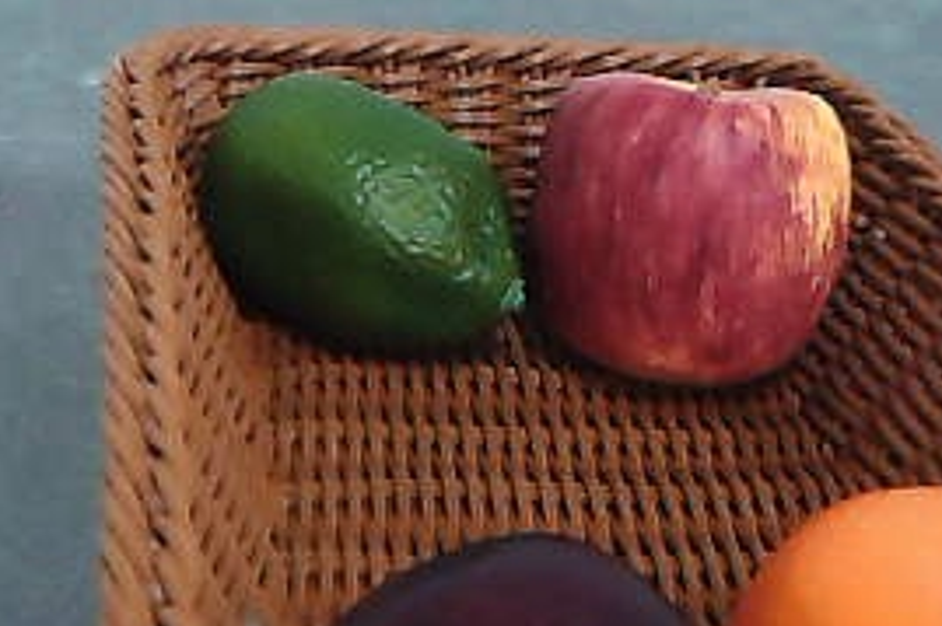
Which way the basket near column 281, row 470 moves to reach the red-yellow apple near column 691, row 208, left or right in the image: right.
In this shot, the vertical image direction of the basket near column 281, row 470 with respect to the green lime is down.
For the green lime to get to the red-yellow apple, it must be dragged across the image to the right.
